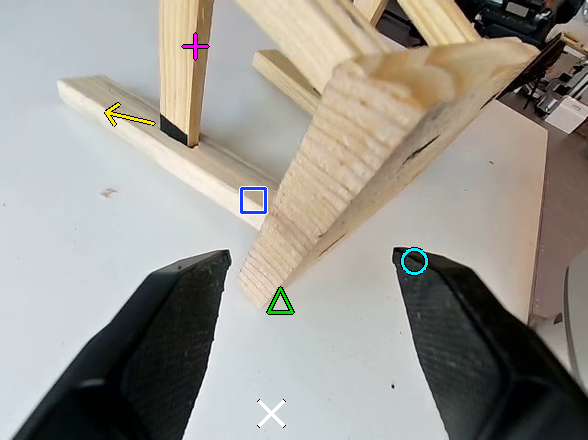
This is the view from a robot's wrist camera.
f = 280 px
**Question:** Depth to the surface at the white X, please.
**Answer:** 13.8 cm.

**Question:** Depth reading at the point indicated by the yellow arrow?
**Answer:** 20.6 cm.

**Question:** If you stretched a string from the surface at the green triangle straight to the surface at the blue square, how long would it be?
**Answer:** 6.9 cm.

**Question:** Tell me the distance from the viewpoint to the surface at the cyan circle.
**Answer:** 8.2 cm.

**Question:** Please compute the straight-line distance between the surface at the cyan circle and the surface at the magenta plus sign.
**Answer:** 16.8 cm.

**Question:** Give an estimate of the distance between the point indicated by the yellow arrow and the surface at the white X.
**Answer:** 23.2 cm.

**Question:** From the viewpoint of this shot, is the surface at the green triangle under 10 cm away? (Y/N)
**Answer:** N.

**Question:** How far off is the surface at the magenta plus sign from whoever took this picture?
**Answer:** 15.8 cm.

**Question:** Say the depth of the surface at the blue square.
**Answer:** 18.9 cm.

